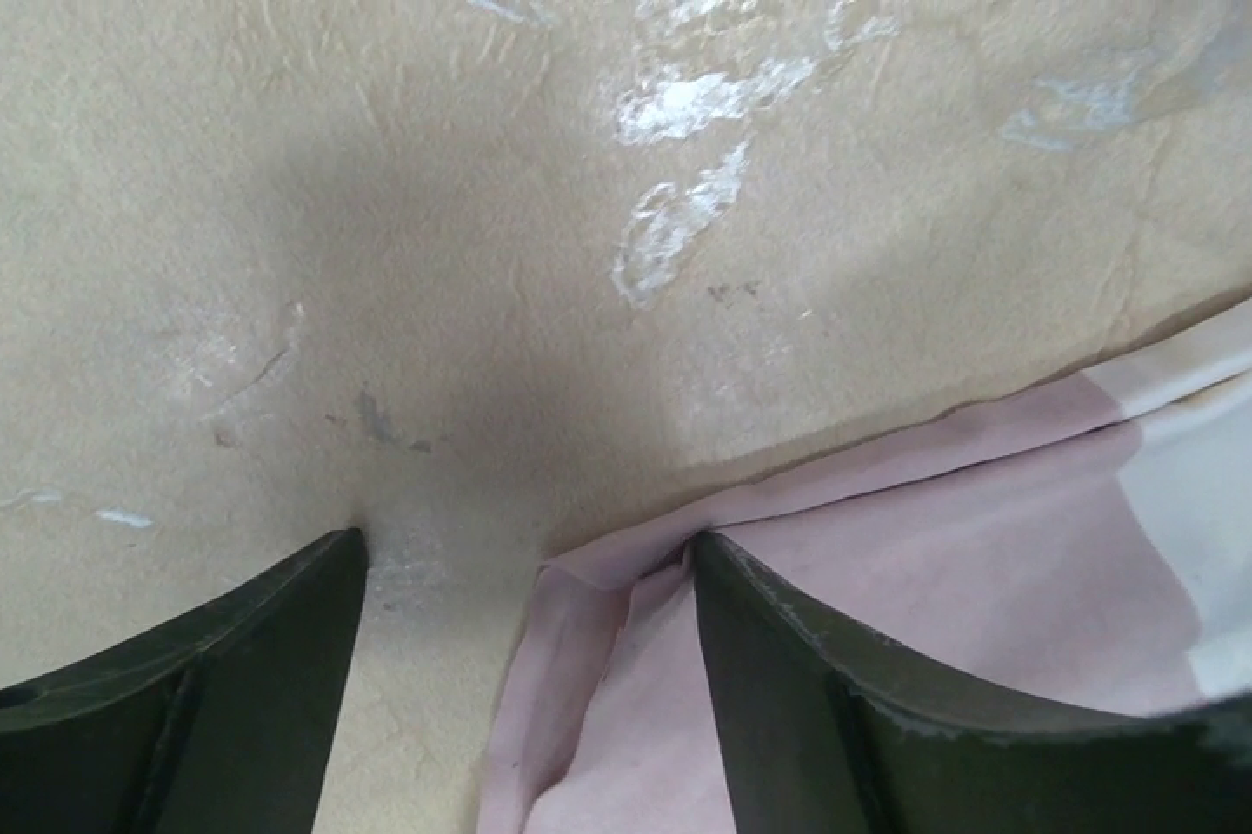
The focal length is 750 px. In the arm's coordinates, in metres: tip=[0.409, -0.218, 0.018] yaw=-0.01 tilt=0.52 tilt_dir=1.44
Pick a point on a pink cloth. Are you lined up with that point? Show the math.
Pink cloth: pixel (1049, 534)
Spot straight below the gripper: (526, 530)
Error right in the image ≈ 0.116 m
Error up in the image ≈ -0.006 m
Image right, in the arm's axes = (cos(yaw), sin(yaw)) = (cos(-0.01), sin(-0.01)) = (1.000, -0.010)
Image up, in the arm's axes = (-sin(yaw), cos(yaw)) = (0.010, 1.000)
Move = error right × image right + error up × image up = 0.116 × (1.000, -0.010) + (-0.006) × (0.010, 1.000) = (0.116, -0.007) m
Target = tip + move = (0.409, -0.218) + (0.116, -0.007) = (0.525, -0.225) m
Distance to move = √(0.116² + (-0.007)²) = 0.116 m
Lined up (within 0.02 m)? 0.116 ≥ 0.02, so no
